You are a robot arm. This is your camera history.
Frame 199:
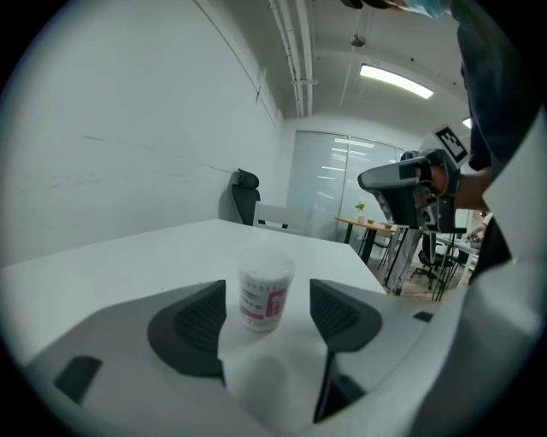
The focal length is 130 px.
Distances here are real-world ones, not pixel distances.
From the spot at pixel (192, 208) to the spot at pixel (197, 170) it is two hundred forty millimetres.
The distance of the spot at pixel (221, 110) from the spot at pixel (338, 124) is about two thousand four hundred forty-one millimetres.
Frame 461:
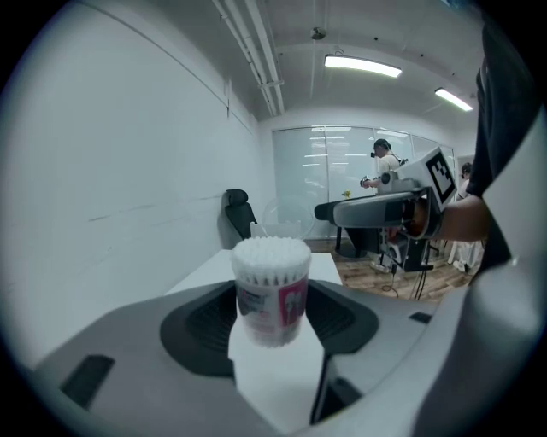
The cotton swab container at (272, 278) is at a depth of sixty-five millimetres.
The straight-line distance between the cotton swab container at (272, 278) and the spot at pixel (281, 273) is six millimetres.
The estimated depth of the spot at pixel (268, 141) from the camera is two thousand four hundred nineteen millimetres.
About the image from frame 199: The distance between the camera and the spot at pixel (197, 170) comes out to seven hundred fifteen millimetres.
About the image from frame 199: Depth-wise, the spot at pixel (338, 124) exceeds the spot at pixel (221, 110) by one thousand three hundred fifty-seven millimetres.
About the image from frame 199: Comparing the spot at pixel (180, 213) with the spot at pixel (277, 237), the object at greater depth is the spot at pixel (180, 213).
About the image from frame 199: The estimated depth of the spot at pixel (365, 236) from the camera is two thousand one hundred thirty-two millimetres.
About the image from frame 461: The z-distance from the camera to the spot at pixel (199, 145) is eight hundred forty-eight millimetres.
